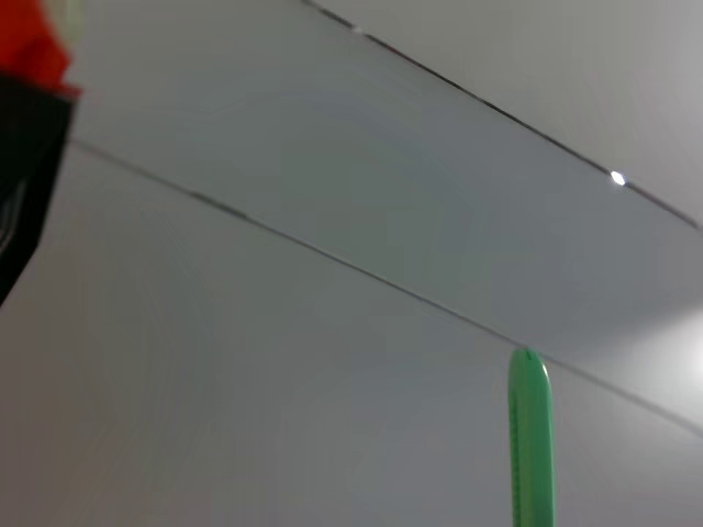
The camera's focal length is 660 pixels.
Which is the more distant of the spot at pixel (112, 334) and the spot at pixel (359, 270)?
The spot at pixel (359, 270).
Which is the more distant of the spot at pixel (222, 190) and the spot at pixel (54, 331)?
The spot at pixel (222, 190).
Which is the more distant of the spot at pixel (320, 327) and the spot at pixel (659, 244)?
The spot at pixel (659, 244).
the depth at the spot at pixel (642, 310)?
About 80.2 centimetres.
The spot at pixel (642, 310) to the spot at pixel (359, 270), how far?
About 39.9 centimetres.
